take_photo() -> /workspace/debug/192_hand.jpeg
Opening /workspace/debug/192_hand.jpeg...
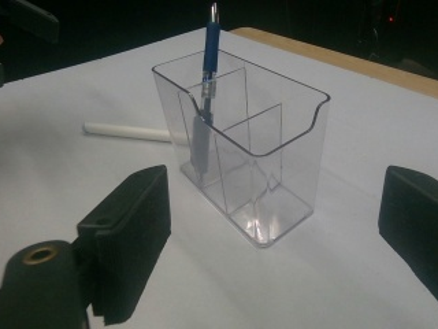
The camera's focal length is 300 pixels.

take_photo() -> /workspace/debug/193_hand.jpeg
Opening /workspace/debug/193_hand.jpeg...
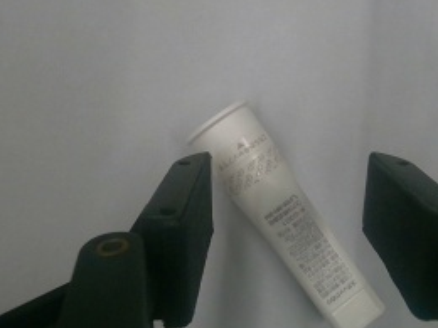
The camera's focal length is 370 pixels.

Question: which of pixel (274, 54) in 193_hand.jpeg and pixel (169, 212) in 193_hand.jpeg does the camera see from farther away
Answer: pixel (274, 54) in 193_hand.jpeg

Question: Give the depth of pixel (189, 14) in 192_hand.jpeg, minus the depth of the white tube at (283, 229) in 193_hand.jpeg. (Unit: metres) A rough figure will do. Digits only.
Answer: 0.72

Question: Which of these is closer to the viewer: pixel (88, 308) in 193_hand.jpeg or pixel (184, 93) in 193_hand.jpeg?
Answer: pixel (88, 308) in 193_hand.jpeg

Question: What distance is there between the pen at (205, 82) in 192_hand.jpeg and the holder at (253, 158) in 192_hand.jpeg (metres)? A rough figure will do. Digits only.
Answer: 0.08

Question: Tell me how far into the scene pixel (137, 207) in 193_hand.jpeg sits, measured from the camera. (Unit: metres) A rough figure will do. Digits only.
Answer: 0.14

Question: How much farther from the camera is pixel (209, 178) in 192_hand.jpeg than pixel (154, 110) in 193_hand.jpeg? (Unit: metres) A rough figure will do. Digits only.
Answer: 0.09

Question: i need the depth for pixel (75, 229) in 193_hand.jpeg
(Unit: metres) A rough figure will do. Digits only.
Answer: 0.14

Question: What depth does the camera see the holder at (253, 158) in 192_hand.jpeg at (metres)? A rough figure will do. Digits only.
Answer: 0.16

